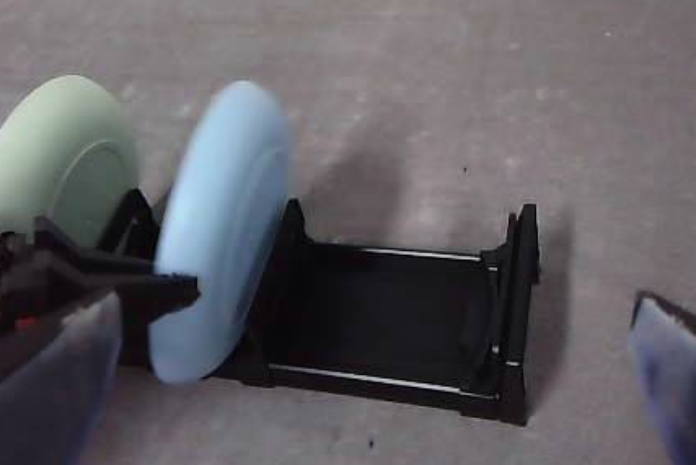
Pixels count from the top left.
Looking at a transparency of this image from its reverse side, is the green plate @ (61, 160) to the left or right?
right
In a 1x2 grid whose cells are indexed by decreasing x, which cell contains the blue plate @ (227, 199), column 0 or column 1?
column 1
